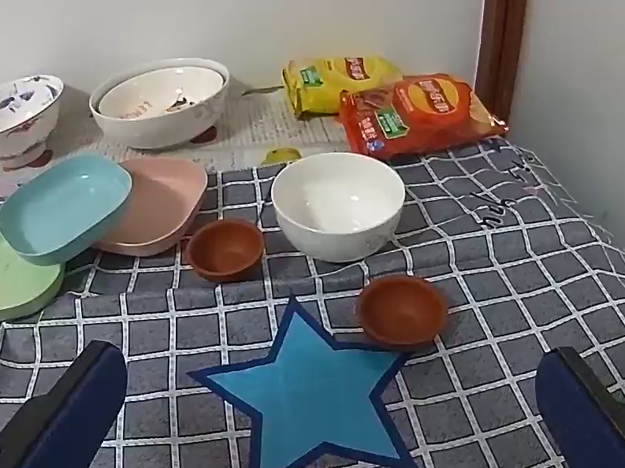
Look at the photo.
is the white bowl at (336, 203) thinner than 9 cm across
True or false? False.
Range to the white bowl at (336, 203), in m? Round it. 0.49 m.
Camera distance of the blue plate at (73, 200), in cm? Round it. 47 cm.
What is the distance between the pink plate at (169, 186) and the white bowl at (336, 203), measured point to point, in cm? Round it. 19 cm.
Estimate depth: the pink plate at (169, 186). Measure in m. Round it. 0.53 m.
